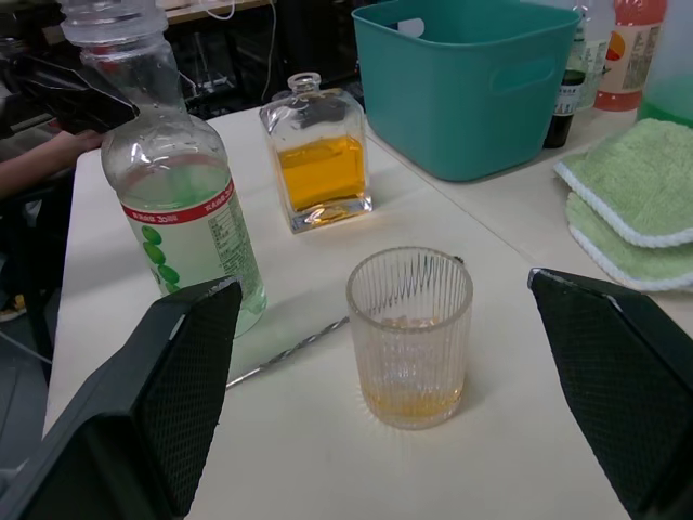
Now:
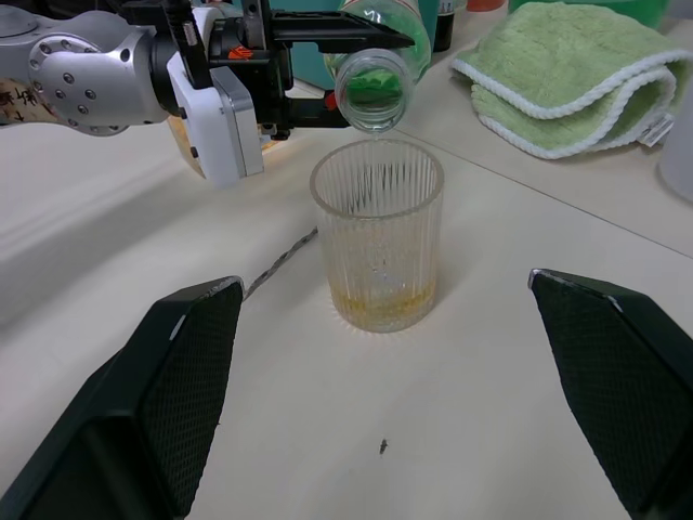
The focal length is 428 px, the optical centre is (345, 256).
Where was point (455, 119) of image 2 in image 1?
[545, 223]
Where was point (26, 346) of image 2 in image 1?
[113, 349]
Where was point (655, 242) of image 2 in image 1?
out of view
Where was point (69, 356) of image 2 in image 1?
hidden
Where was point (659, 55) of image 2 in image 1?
out of view
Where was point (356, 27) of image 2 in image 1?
moved
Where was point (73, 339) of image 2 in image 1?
hidden
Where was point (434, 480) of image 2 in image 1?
out of view
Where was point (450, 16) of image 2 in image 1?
[569, 117]
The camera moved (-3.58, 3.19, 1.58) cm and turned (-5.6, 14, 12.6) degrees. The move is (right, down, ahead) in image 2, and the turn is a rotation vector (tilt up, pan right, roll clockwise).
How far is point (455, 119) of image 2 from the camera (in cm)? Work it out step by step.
In image 1: (545, 223)
Lens distortion: small
Corrected for the turn = (545, 223) rotated by (5.6, -14, -12.6) degrees = (416, 155)
Disparity in x = 416 − 455 = -39 px
Pixels from centre = 416 − 345 = 71 px
Depth = (focal length × move right − pixels from centre × move ahead) / disparity = (428 × (-3.58) − 71 × 1.58) / (-39) = (-1532.24 − 112.18) / (-39) = -1644.42 / (-39) = 42.2 cm
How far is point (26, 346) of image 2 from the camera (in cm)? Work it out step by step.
In image 1: (113, 349)
Lens distortion: small
Corrected for the turn = (113, 349) rotated by (5.6, -14, -12.6) degrees = (-9, 387)
Disparity in y = 387 − 346 = 41 px
Pixels from centre = 387 − 256 = 131 px
Depth = (focal length × move down − pixels from centre × move ahead) / disparity = (428 × 3.19 − 131 × 1.58) / 41 = (1365.32 − 206.98) / 41 = 1158.34 / 41 = 28.3 cm
